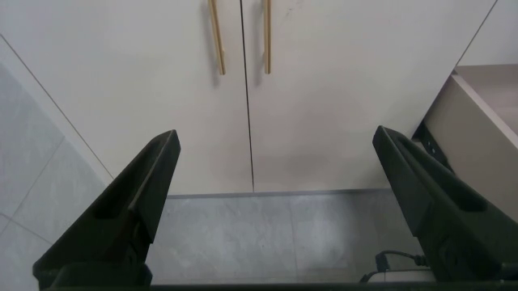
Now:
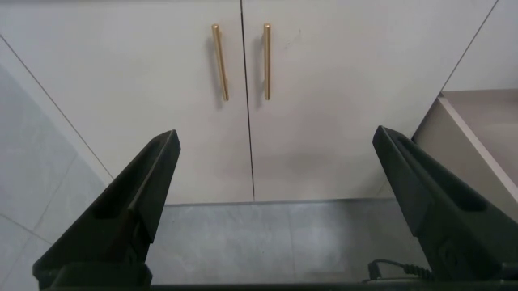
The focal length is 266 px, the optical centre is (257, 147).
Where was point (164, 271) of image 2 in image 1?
[159, 266]
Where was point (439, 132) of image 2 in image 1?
[452, 114]
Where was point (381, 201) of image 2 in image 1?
[386, 193]
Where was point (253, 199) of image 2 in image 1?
[253, 189]
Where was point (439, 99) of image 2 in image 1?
[452, 76]
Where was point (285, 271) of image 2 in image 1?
[286, 265]
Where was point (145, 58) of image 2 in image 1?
[133, 25]
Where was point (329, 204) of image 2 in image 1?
[332, 197]
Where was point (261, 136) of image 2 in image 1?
[261, 118]
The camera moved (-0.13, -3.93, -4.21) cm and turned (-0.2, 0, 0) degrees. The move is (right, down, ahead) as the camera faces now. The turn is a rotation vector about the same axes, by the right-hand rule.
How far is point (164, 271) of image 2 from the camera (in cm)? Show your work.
Match in image 1: (159, 266)
Lens distortion: small
With the camera's turn undone = (159, 266) rotated by (0.2, 0, 0) degrees = (159, 265)
Shift in y = 265 - 271 = -6 px, too small to triangulate
Depth ≈ 81.5 cm
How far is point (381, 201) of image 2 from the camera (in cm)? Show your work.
Match in image 1: (386, 193)
Lens distortion: small
With the camera's turn undone = (386, 193) rotated by (0.2, 0, 0) degrees = (386, 192)
Shift in y = 192 - 201 = -9 px, too small to triangulate
Depth ≈ 97.4 cm
